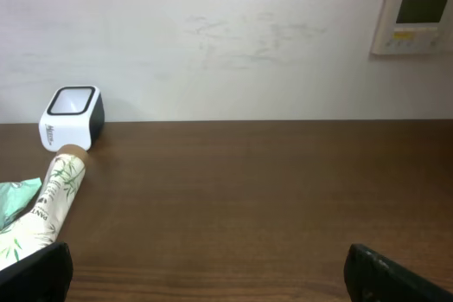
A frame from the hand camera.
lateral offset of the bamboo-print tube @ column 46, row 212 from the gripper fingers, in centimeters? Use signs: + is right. -18.1
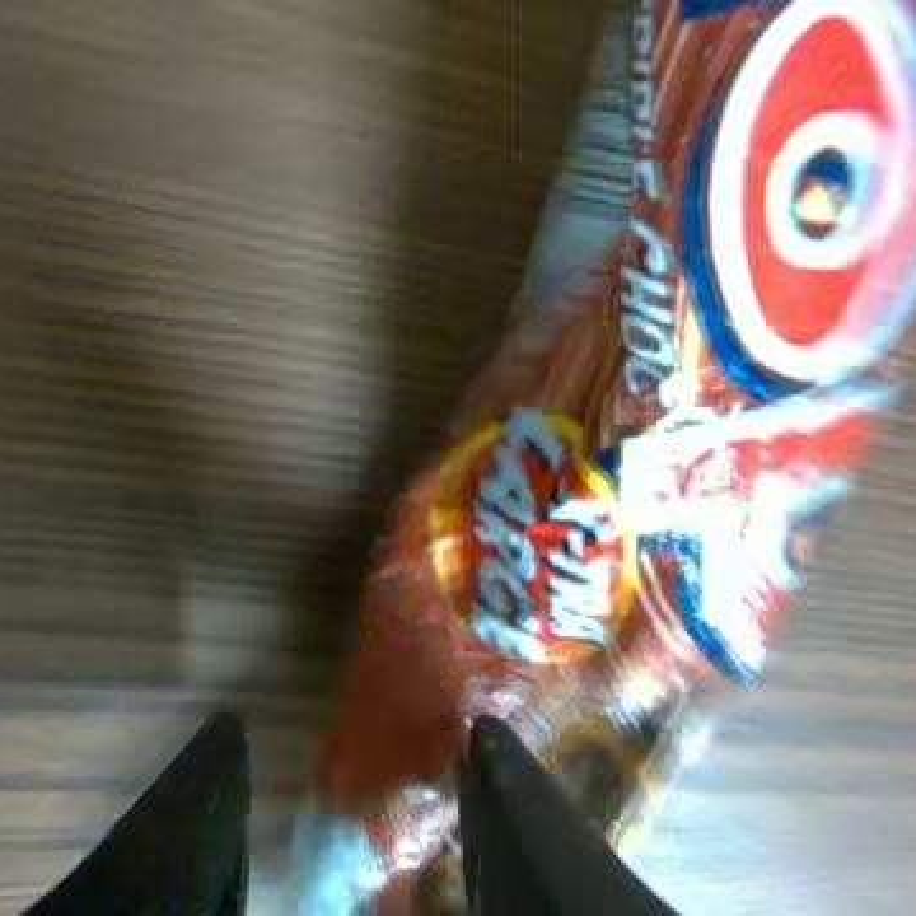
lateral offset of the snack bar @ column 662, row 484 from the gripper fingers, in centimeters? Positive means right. 3.8
